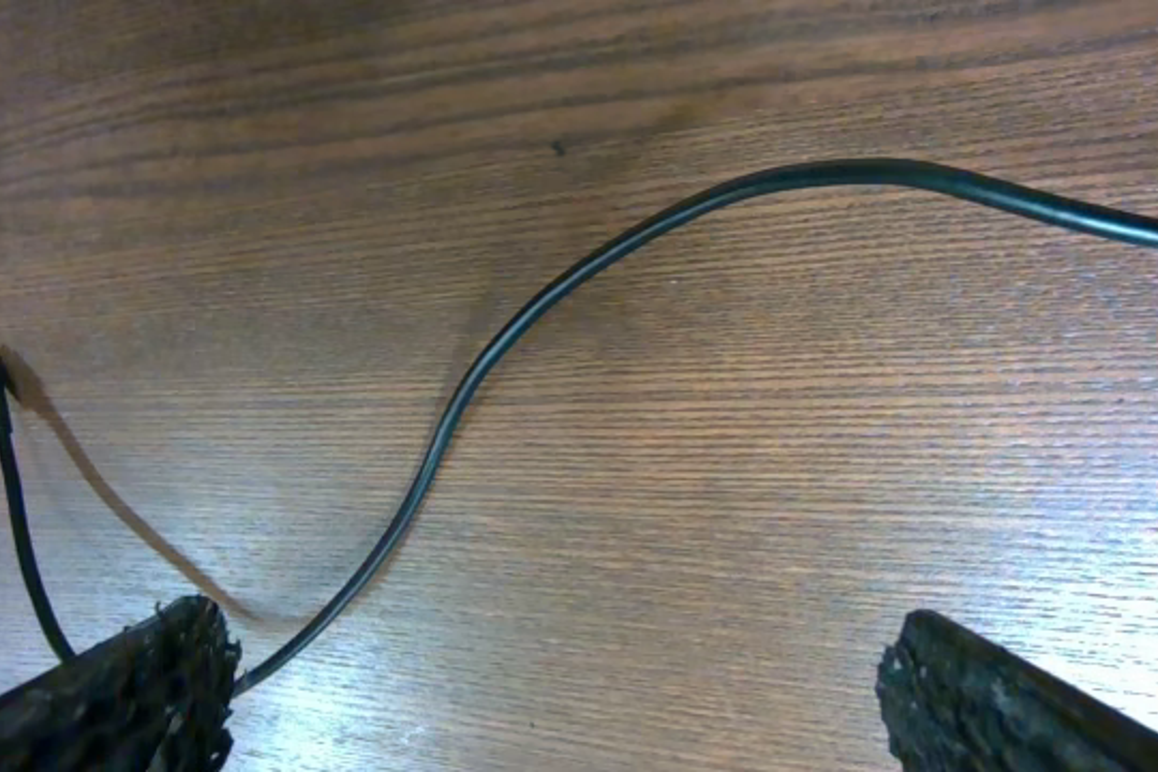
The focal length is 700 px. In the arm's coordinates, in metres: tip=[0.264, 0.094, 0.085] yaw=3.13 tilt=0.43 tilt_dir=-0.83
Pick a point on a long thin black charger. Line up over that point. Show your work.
Long thin black charger: pixel (1122, 226)
Spot straight below the gripper: (675, 475)
Error right in the picture ≈ 0.094 m
Error up in the picture ≈ 0.062 m
Picture right, in the arm's axes = (cos(yaw), sin(yaw)) = (cos(3.13), sin(3.13)) = (-1.000, 0.012)
Picture up, in the arm's axes = (-sin(yaw), cos(yaw)) = (-0.012, -1.000)
Move = error right × picture right + error up × picture up = 0.094 × (-1.000, 0.012) + 0.062 × (-0.012, -1.000) = (-0.095, -0.061) m
Goal = tip + move = (0.264, 0.094) + (-0.095, -0.061) = (0.169, 0.033) m
Length of the move = √((-0.095)² + (-0.061)²) = 0.113 m
Lined up already (within 0.02 m)? 0.113 ≥ 0.02, so no
